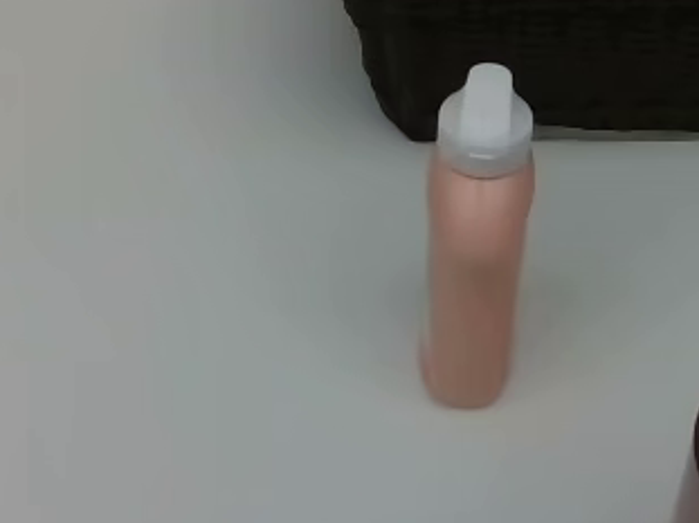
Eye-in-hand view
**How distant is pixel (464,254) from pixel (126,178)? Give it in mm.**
about 182 millimetres

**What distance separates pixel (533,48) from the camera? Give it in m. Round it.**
about 0.51 metres

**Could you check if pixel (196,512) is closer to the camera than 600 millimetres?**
yes

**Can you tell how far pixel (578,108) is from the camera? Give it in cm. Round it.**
about 54 centimetres

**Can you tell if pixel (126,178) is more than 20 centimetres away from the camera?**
yes

